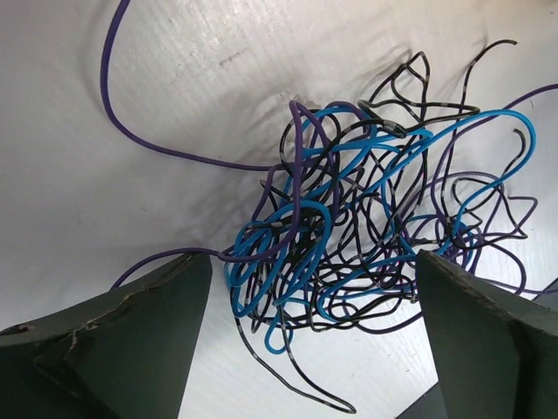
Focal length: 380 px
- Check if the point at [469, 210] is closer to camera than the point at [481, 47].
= Nope.
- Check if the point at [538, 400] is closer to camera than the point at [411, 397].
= Yep.
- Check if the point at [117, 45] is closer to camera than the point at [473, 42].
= Yep.
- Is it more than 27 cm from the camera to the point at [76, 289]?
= Nope.
